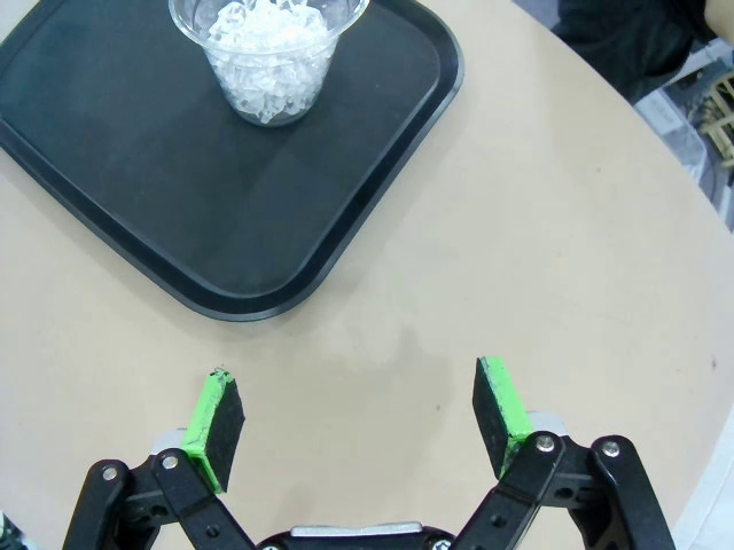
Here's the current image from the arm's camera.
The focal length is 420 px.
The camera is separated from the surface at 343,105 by 9.9 inches.
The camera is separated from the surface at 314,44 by 6.2 inches.
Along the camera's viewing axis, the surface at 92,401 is 8.5 inches out.
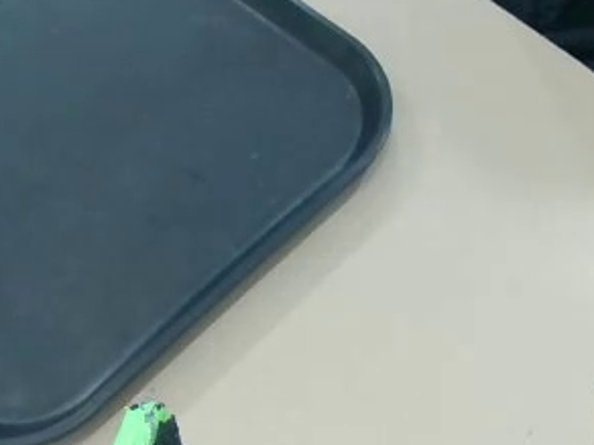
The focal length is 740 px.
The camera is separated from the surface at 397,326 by 11.7 inches.
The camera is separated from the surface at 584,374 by 11.1 inches.
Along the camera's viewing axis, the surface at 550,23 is 19.7 inches out.
